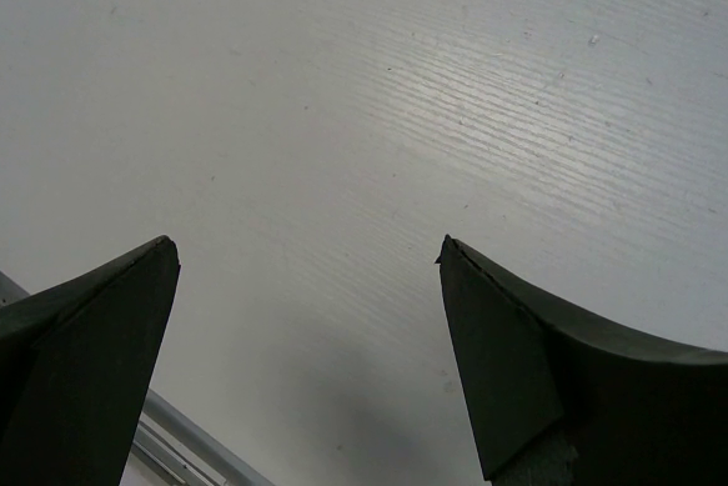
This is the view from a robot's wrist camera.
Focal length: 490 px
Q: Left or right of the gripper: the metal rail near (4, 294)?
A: left
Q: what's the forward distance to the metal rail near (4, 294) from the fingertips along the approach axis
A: about 80 millimetres
